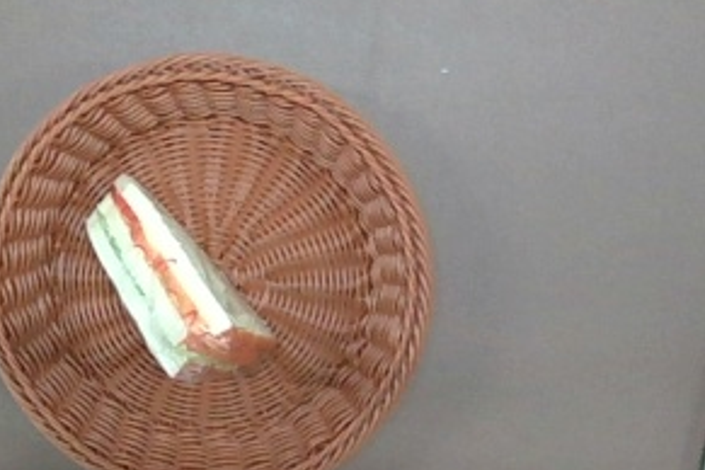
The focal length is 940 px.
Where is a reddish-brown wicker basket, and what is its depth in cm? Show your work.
Position in the image: (345, 391)
Edges: (39, 126), (371, 430)
Size in the image = sqrt((371 - 39)^2 + (430 - 126)^2) = 450 px
Physical size ≈ 29.0 cm
Distance = focal length * physical size / size in the image = 940 * 29.0 / 450 = 60.6 cm
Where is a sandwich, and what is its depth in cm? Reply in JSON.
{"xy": [175, 282], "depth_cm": 55.9}
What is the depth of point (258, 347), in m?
0.610
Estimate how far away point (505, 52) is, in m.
0.635
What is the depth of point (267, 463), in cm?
64.5
